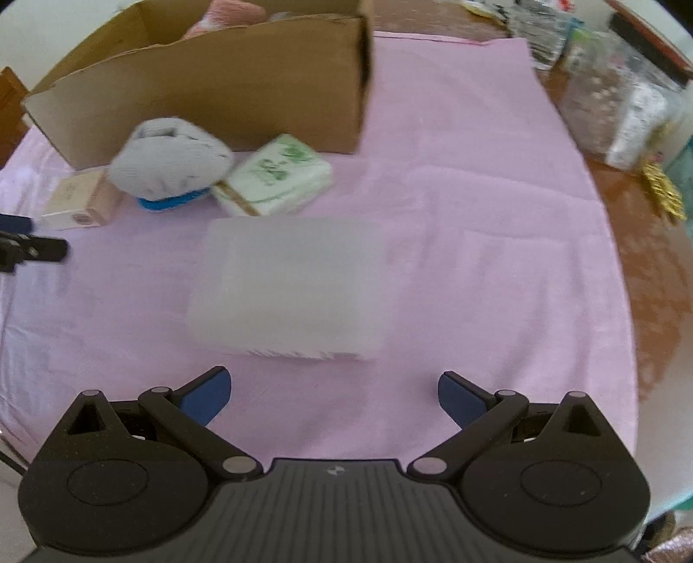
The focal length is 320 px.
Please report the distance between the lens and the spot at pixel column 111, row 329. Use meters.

0.172 m

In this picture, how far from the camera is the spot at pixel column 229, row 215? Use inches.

7.8 in

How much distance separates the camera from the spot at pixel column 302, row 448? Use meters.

0.144 m

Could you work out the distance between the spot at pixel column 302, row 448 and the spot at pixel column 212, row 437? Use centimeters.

9.0 cm

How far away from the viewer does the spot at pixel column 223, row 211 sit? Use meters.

0.198 m

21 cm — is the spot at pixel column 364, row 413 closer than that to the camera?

yes

